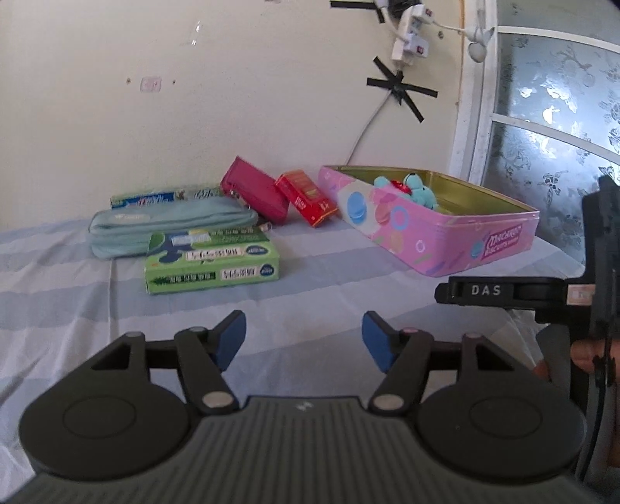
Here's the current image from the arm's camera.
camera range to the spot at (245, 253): 25.8 cm
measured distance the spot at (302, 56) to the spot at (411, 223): 36.9 cm
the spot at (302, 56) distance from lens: 43.8 cm
